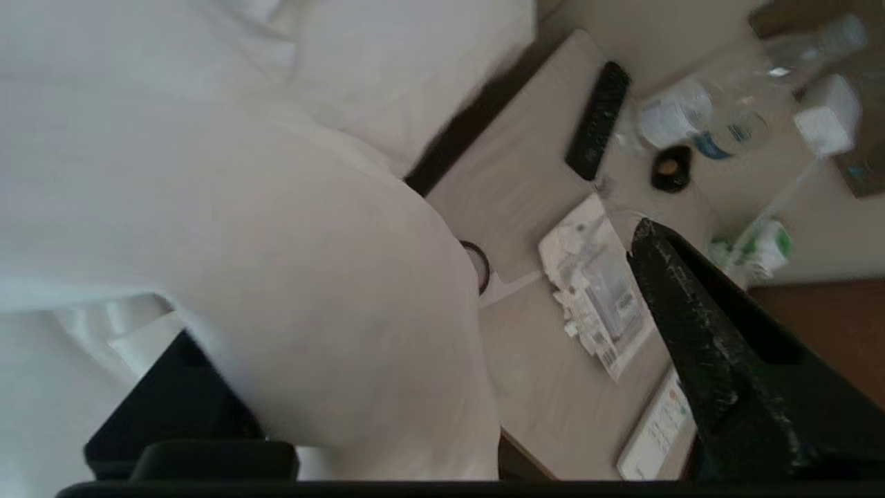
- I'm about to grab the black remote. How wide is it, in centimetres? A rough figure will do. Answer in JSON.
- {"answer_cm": 4}
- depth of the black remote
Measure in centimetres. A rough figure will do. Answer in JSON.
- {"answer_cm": 54}
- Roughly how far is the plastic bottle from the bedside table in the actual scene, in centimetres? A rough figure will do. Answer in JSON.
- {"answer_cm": 21}
